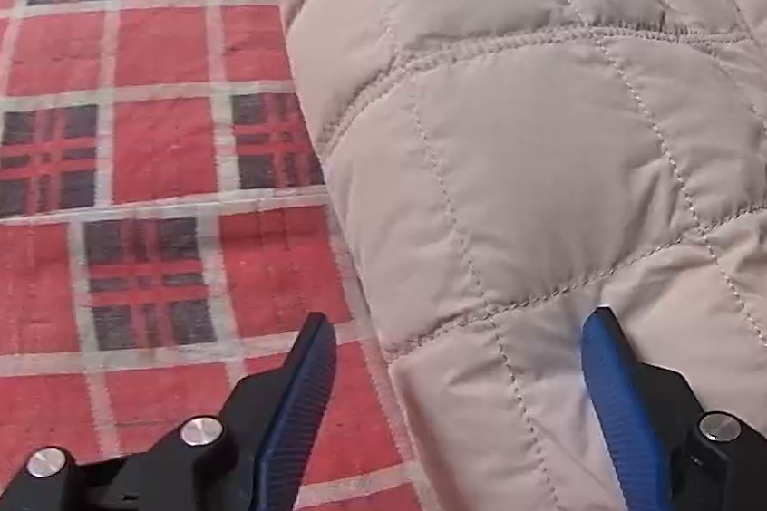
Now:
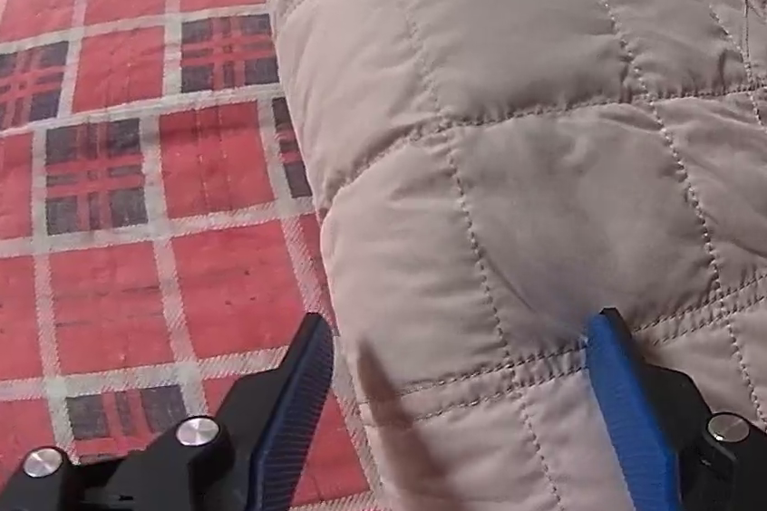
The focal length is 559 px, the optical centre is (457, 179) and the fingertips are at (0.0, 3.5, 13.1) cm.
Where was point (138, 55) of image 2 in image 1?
[184, 135]
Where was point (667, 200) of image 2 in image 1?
[729, 337]
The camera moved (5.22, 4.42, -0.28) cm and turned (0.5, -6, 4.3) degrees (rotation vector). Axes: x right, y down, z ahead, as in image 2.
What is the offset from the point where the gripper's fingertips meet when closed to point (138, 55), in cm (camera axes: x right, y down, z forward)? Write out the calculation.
In image 1: (184, 135)
Lens distortion: too large to triangulate
Estimated depth ≈ 20.5 cm
Right of the camera ≈ -13.6 cm
Down from the camera ≈ -5.3 cm
From the fingertips = (right, down, depth) − fingertips = (-13.6, -5.3, 20.5) − (0.0, 3.5, 13.1) = (-13.6, -8.8, 7.4) cm
Between the fingers? no
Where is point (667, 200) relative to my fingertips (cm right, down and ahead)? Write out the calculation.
In image 1: (729, 337)
Lens distortion: too large to triangulate
Estimated depth ≈ 13.2 cm
Right of the camera ≈ 5.2 cm
Down from the camera ≈ 0.5 cm
From the fingertips = (right, down, depth) − fingertips = (5.2, 0.5, 13.2) − (0.0, 3.5, 13.1) = (5.2, -3.0, 0.1) cm
Between the fingers? no
